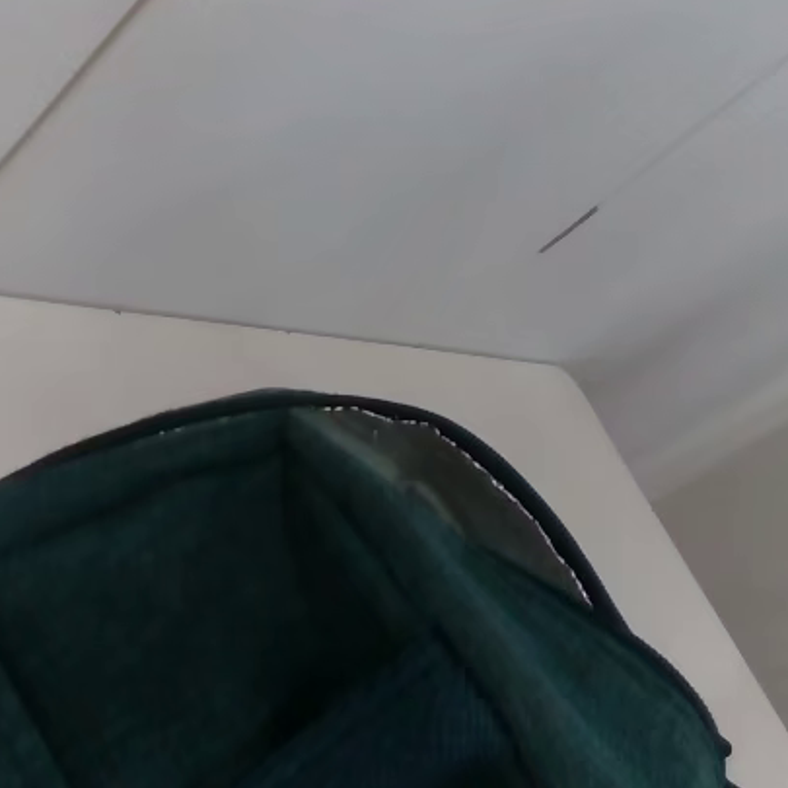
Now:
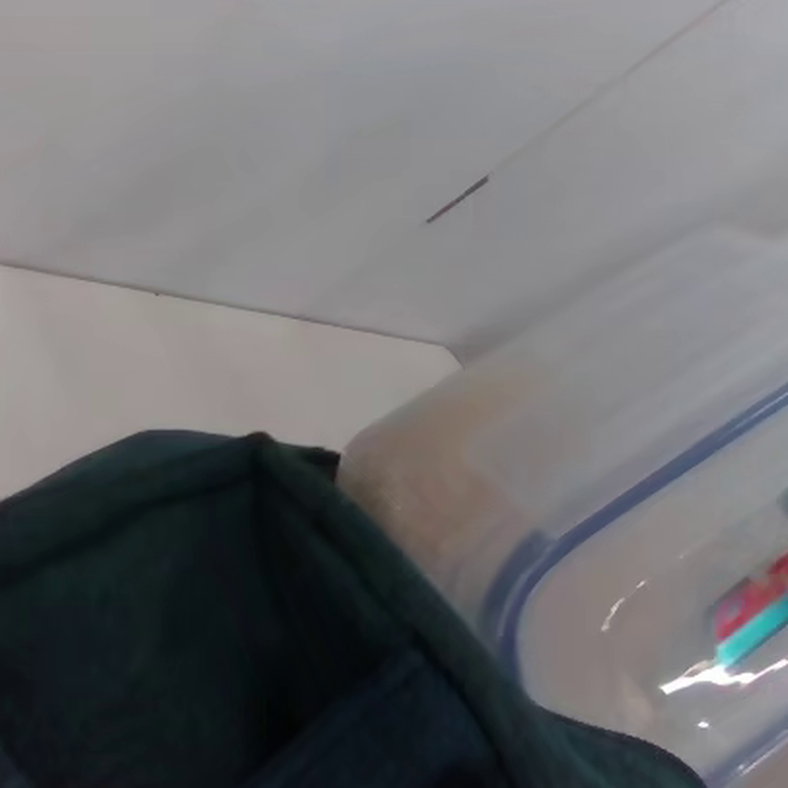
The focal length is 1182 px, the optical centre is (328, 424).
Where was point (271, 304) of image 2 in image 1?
[392, 335]
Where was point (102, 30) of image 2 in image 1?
[242, 109]
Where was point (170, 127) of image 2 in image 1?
[300, 185]
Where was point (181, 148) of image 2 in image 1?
[310, 203]
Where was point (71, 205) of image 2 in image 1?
[213, 259]
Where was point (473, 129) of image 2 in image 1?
[580, 165]
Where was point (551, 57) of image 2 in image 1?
[652, 95]
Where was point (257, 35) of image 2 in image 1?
[378, 101]
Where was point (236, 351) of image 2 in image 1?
[361, 380]
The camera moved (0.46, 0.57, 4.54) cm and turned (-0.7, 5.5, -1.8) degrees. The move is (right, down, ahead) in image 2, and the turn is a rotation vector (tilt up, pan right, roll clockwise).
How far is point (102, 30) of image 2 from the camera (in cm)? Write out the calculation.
Match in image 1: (242, 109)
Lens distortion: small
Corrected for the turn = (242, 109) rotated by (0.7, -5.5, 1.8) degrees = (137, 85)
Shift in y = 85 - 30 = 55 px
Pixels from centre = 85 - 424 = -339 px
Depth = (focal length · move down - pixels from centre · move ahead) / shift = (1182 · 0.57 - (-339) · 4.54) / 55 = (673.74 - (-1539.06)) / 55 = 2212.8 / 55 = 40.2 cm
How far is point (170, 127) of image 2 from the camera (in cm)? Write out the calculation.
Match in image 1: (300, 185)
Lens distortion: small
Corrected for the turn = (300, 185) rotated by (0.7, -5.5, 1.8) degrees = (194, 166)
Shift in y = 166 - 127 = 39 px
Pixels from centre = 166 - 424 = -258 px
Depth = (focal length · move down - pixels from centre · move ahead) / shift = (1182 · 0.57 - (-258) · 4.54) / 39 = (673.74 - (-1171.32)) / 39 = 1845.06 / 39 = 47.3 cm
